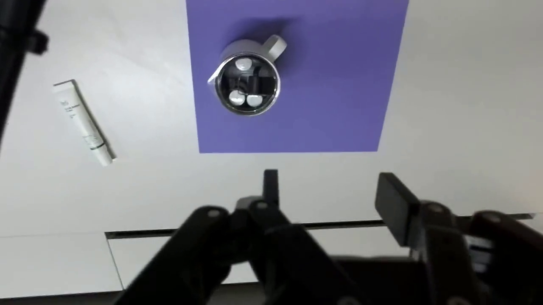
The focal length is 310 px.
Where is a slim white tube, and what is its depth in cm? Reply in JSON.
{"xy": [79, 117], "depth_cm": 48.2}
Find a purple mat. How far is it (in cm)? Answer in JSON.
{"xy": [339, 97], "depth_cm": 52.5}
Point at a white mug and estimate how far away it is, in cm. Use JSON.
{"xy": [232, 48], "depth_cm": 42.3}
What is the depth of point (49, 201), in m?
0.57
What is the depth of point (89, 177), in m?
0.55
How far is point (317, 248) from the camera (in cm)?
9.1
